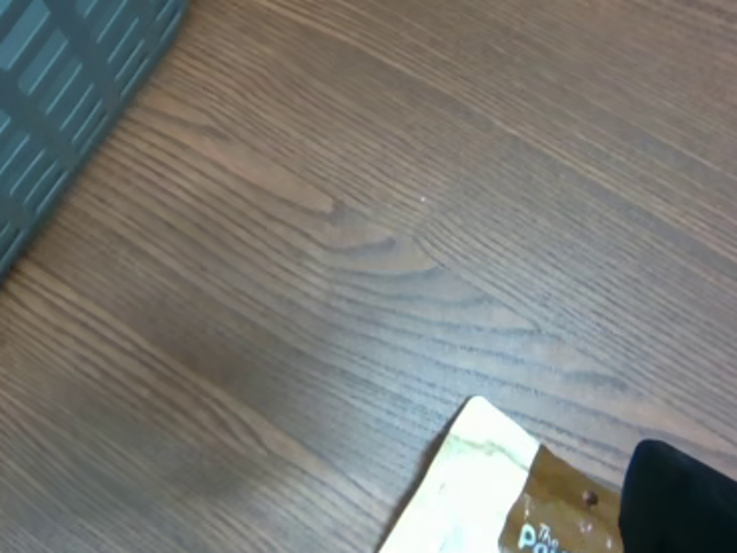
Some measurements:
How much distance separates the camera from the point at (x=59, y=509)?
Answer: 33.0 centimetres.
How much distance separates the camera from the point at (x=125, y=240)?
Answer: 35.1 centimetres.
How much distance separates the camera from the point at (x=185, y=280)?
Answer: 35.3 centimetres.
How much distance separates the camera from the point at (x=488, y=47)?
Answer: 39.3 centimetres.
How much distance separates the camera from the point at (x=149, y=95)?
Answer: 36.2 centimetres.
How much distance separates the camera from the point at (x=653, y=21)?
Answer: 40.8 centimetres.
